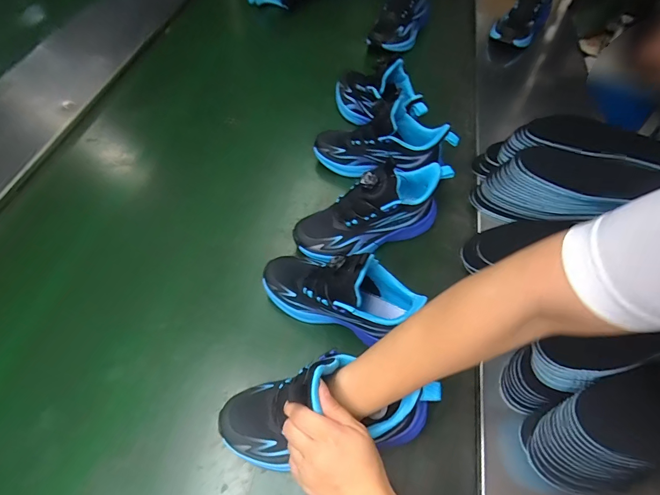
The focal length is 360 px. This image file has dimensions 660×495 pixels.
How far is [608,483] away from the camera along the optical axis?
1.126 feet

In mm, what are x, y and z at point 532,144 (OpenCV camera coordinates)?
(301, -153, 544)

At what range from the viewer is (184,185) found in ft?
2.21

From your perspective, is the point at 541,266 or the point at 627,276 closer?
the point at 627,276

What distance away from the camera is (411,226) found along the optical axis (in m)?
0.54

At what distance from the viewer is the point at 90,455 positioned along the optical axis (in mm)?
419

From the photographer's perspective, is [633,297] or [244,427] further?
[244,427]

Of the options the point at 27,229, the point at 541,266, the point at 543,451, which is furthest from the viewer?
the point at 27,229

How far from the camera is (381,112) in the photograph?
0.55 metres

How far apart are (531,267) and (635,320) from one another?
6.2 centimetres

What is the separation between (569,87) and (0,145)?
1.78 meters

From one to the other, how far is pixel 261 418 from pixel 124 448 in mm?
175

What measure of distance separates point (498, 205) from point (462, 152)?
17.3 centimetres

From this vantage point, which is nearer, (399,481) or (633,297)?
(633,297)

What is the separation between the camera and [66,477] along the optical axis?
405mm

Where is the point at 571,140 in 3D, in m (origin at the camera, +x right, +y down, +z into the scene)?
(0.347, -0.154, 0.525)

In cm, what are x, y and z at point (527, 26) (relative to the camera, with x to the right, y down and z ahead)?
(46.1, -51.5, 85.1)

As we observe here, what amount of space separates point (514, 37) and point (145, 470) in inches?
41.54

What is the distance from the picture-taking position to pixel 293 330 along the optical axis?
502 mm

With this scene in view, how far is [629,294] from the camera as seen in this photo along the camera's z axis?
0.20 m

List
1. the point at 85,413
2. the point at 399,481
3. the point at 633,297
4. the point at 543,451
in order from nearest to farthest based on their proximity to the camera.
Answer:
the point at 633,297 < the point at 543,451 < the point at 399,481 < the point at 85,413

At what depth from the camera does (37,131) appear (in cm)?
109.7

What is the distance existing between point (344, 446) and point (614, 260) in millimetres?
235
